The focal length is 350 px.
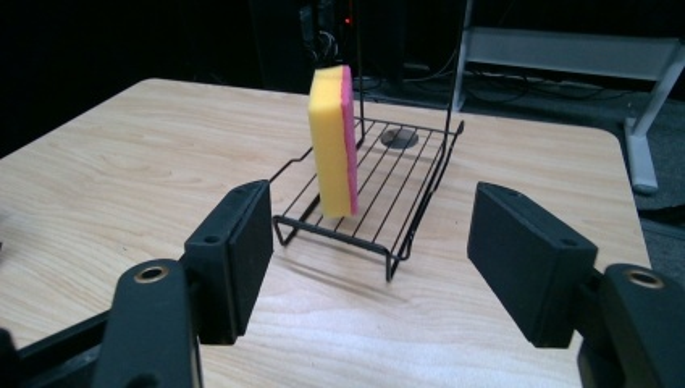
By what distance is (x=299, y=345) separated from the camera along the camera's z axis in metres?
0.265

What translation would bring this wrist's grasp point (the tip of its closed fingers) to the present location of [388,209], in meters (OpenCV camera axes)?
(0.040, 0.010, 0.253)

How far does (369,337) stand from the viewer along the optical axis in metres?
0.265

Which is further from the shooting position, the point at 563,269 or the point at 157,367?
the point at 563,269

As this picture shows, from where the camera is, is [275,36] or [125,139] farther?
[275,36]

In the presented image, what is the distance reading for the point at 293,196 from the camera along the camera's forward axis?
39.4 cm

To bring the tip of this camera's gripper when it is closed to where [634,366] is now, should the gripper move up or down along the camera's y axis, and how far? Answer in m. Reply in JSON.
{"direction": "down", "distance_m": 0.018}

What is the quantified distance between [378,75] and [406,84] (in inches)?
9.28

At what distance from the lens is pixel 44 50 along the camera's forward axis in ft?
3.259

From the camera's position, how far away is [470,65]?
1883 millimetres

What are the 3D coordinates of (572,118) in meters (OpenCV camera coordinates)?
(1.054, -0.342, 1.592)

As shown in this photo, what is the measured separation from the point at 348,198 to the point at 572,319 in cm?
23.0

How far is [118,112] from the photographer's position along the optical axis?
1.970 ft

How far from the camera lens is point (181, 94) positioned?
0.628 m

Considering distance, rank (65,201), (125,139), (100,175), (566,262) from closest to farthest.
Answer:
(566,262)
(65,201)
(100,175)
(125,139)

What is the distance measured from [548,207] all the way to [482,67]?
179.0cm

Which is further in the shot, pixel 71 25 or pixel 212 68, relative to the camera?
pixel 212 68

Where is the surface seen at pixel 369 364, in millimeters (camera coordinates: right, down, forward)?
(19, 122, 250)

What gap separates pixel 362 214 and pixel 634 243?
9.53 inches

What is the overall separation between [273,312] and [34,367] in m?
0.240

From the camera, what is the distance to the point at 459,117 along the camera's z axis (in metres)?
0.487

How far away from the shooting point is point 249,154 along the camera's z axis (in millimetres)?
465

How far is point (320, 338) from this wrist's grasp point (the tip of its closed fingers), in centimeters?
18.8

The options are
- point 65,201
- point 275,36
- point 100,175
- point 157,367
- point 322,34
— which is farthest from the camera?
point 322,34

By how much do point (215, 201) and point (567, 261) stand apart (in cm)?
38.2

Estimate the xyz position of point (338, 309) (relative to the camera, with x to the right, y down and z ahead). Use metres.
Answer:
(-0.003, 0.094, 0.284)

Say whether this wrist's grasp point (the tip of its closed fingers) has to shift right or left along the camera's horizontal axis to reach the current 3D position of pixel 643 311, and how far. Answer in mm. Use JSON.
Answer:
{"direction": "right", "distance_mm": 38}
